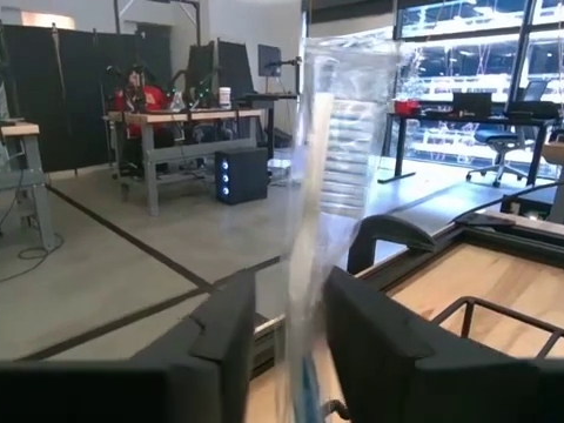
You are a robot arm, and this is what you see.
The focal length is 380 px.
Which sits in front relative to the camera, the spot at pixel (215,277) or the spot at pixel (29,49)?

The spot at pixel (215,277).

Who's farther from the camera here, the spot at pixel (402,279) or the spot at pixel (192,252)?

The spot at pixel (192,252).

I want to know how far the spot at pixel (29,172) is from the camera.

Approximately 2.38m.

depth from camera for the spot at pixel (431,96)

Approximately 4.45m.

